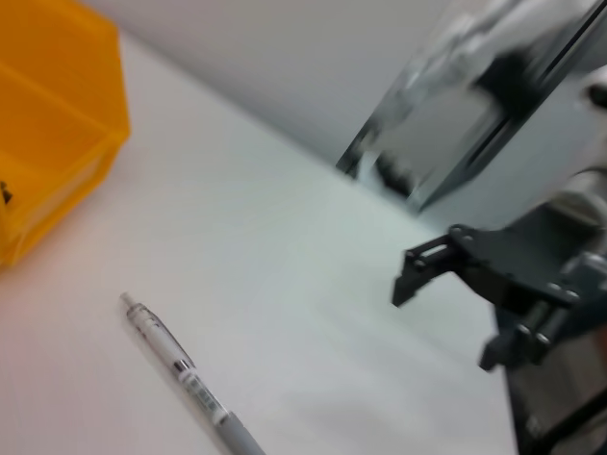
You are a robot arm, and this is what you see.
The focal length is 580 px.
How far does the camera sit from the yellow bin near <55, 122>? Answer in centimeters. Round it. About 37cm
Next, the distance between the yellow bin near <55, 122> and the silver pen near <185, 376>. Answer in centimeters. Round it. About 18cm
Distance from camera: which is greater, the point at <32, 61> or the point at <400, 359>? The point at <400, 359>
